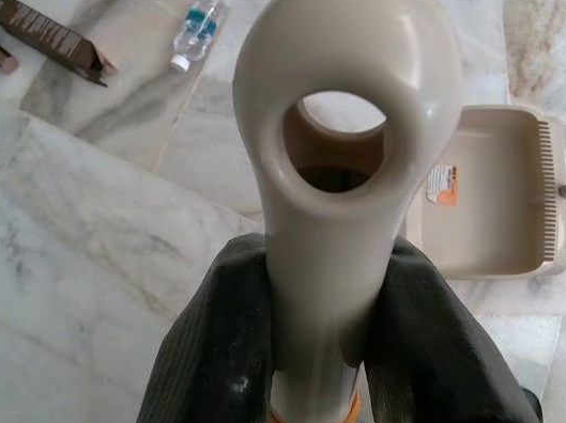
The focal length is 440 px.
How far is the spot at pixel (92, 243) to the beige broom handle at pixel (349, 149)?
Approx. 0.700 m
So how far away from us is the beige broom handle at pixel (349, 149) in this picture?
Approx. 0.068 m
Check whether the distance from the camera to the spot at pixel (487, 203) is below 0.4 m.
No
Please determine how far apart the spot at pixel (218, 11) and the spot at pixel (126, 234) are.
Approx. 0.401 m
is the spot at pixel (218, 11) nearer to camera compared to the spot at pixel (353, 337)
No
